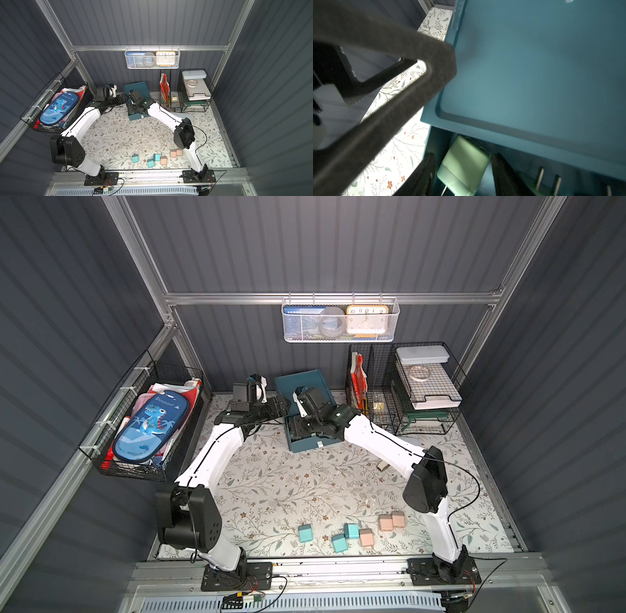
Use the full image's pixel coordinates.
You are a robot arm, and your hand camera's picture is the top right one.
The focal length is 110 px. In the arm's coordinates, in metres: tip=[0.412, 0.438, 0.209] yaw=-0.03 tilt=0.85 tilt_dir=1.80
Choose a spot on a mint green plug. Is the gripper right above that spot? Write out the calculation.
Mint green plug: pixel (463, 164)
Spot straight below the gripper: (469, 157)
Offset right in the picture ~ -0.006 m
Offset up in the picture ~ -0.006 m
Picture right, in the arm's axes = (cos(yaw), sin(yaw)) = (cos(-0.03), sin(-0.03)) = (1.000, -0.030)
Picture up, in the arm's axes = (-sin(yaw), cos(yaw)) = (0.030, 1.000)
Move = offset right * picture right + offset up * picture up = -0.006 * (1.000, -0.030) + (-0.006) * (0.030, 1.000) = (-0.006, -0.006) m
New position = tip + move = (0.412, 0.438) + (-0.006, -0.006) = (0.406, 0.432) m
Distance to move = sqrt((-0.006)**2 + (-0.006)**2) = 0.008 m
Lined up (within 0.02 m)? 0.008 < 0.02, so yes
